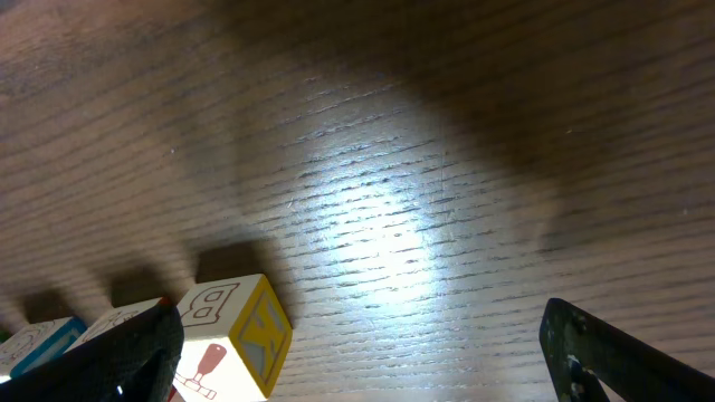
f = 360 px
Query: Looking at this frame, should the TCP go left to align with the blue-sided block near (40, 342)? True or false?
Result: True.
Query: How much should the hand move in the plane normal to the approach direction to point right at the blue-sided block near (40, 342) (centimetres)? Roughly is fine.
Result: Left 13 cm / down 4 cm.
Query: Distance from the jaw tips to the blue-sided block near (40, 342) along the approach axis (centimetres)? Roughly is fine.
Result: About 3 cm.
